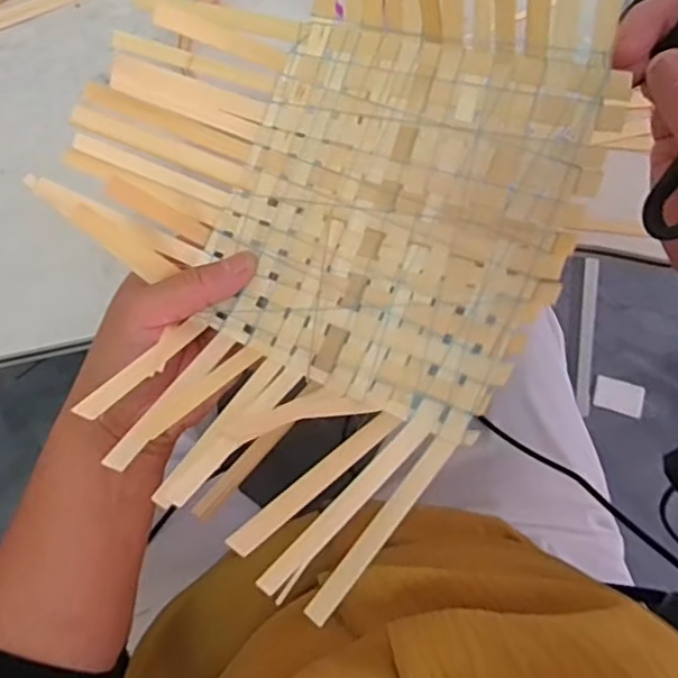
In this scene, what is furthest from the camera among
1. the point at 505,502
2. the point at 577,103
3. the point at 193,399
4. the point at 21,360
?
the point at 505,502

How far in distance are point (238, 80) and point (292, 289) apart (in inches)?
4.41

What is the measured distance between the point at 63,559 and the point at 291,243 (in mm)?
185

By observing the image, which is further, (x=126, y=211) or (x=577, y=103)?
(x=126, y=211)

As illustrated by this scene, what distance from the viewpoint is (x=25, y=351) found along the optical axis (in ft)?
1.339

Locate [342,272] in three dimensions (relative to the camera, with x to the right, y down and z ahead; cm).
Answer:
(0.1, -3.4, 31.7)

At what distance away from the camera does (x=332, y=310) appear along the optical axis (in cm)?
31.6

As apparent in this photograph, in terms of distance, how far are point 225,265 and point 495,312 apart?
131mm

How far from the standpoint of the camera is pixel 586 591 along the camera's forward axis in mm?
335

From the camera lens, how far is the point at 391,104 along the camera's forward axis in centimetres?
30.8

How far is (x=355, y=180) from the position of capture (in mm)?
317

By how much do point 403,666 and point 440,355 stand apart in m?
0.126

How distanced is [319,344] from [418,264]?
0.196ft

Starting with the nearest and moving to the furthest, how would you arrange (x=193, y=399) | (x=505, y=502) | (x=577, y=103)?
1. (x=577, y=103)
2. (x=193, y=399)
3. (x=505, y=502)

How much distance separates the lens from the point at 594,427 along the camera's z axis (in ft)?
3.628

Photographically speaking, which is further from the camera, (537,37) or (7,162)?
(7,162)

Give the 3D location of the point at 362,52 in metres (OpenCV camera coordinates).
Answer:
(0.011, -0.142, 0.312)

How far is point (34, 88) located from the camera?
0.473 m

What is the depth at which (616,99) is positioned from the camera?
258 mm

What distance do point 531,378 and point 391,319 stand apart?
0.350m

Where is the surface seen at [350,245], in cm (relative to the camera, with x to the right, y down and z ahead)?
(0.5, -4.7, 31.7)

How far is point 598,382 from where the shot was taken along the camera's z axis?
1.117 meters

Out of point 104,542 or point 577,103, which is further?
point 104,542
